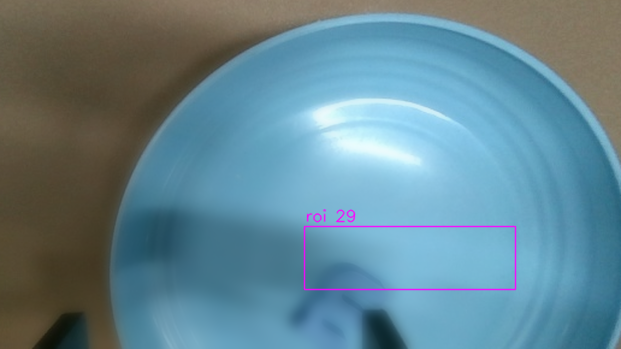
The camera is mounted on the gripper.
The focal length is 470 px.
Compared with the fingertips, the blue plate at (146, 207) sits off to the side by 1.2 inches to the left.
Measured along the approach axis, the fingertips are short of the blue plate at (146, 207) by 0.6 inches.
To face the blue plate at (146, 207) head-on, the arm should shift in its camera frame up.
